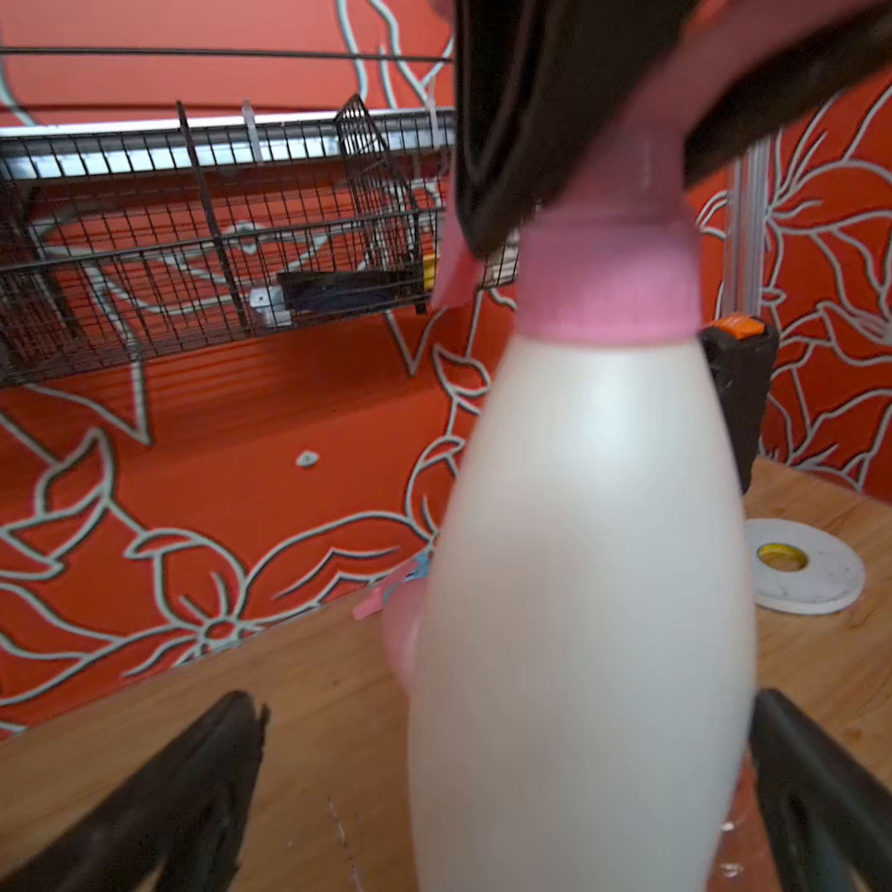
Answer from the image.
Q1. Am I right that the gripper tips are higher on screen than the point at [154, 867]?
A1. Yes.

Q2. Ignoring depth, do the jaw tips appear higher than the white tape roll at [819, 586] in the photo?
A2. No.

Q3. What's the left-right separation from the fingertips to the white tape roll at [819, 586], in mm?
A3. The left/right displacement of the white tape roll at [819, 586] relative to the tool tip is 260 millimetres to the right.

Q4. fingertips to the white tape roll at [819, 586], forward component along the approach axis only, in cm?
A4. Counting only the direction the gripper points, the white tape roll at [819, 586] is ahead of the jaw tips by 25.0 centimetres.

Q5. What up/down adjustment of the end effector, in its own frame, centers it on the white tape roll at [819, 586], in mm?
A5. The gripper's vertical error to the white tape roll at [819, 586], expressed in its own frame, is 205 millimetres down.

